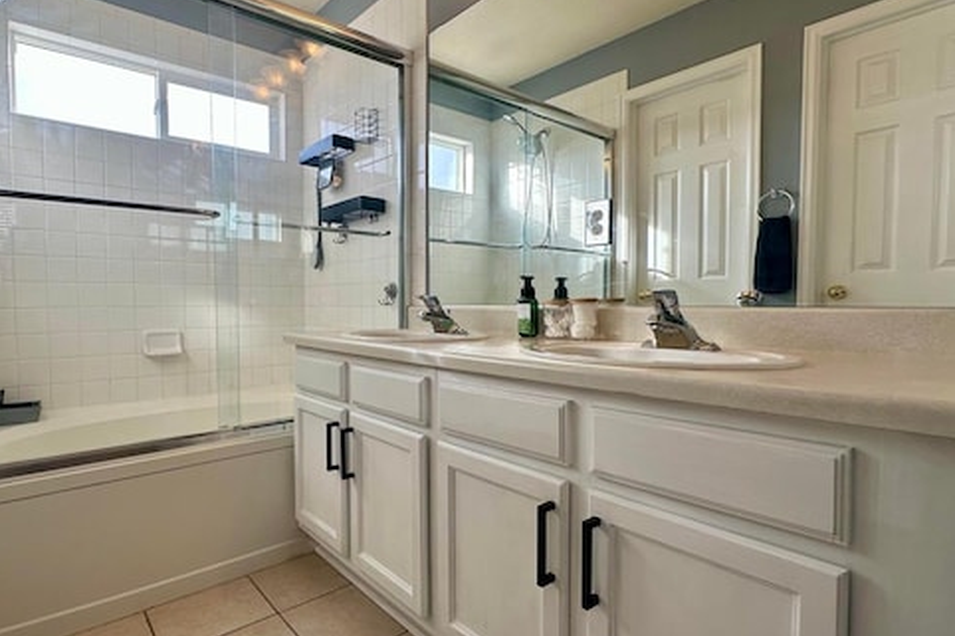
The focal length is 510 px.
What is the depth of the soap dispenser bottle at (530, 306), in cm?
152.2
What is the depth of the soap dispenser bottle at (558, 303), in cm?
152.5
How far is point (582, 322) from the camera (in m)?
1.45
